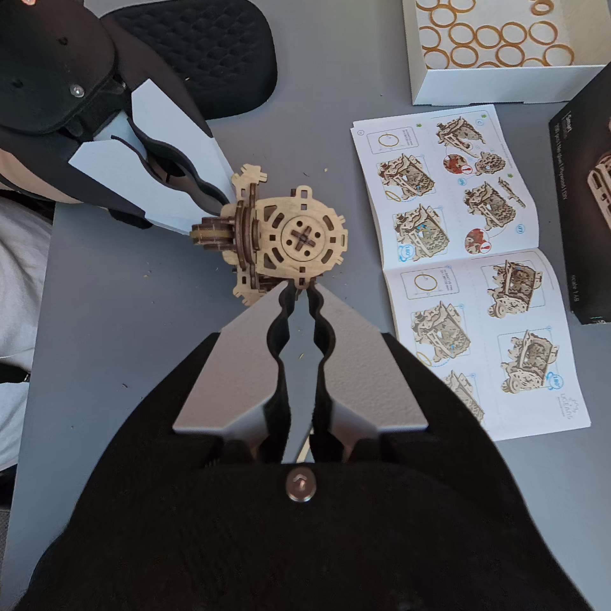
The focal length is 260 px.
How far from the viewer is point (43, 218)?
33.2cm

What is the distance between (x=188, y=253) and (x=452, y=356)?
24.7cm

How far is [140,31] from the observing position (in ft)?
0.82

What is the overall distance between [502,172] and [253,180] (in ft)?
0.77

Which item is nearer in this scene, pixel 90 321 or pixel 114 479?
pixel 114 479

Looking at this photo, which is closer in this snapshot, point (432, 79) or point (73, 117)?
point (73, 117)

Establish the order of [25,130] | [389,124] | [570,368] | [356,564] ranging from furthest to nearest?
[389,124] → [570,368] → [25,130] → [356,564]

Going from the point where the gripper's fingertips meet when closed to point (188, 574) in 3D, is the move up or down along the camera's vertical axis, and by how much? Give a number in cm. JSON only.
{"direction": "down", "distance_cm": 5.5}

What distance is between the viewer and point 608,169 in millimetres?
195

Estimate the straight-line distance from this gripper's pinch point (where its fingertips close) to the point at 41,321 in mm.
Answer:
240

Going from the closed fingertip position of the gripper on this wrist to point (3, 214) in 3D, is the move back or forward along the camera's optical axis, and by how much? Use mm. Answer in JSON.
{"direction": "forward", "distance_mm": 131}

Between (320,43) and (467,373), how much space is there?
356mm

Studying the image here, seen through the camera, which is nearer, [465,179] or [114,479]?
[114,479]

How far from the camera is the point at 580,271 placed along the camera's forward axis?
0.703 ft

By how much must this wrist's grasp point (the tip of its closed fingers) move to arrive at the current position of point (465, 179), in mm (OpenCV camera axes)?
(146, -101, 79)

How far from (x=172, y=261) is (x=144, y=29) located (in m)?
0.23

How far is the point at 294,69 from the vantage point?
10.41 inches

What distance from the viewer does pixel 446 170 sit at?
0.769ft

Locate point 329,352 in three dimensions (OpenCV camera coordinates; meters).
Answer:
(0.008, 0.016, 0.087)

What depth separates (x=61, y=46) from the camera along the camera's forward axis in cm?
12.4

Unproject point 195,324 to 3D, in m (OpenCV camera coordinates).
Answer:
(-0.096, 0.016, 0.224)

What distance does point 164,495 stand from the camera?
0.05m

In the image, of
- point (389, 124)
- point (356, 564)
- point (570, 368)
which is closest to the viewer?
point (356, 564)

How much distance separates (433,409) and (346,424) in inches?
0.93

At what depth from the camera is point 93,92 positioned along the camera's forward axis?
13.0 cm

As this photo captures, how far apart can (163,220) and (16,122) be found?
7.2cm

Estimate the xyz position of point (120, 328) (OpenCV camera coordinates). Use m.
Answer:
(-0.161, 0.020, 0.223)
